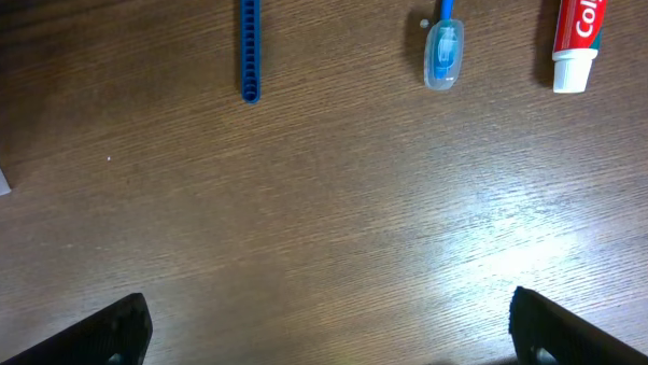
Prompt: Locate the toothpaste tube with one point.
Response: (578, 36)

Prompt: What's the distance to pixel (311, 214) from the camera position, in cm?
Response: 24.1

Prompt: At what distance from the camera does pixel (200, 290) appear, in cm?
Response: 25.1

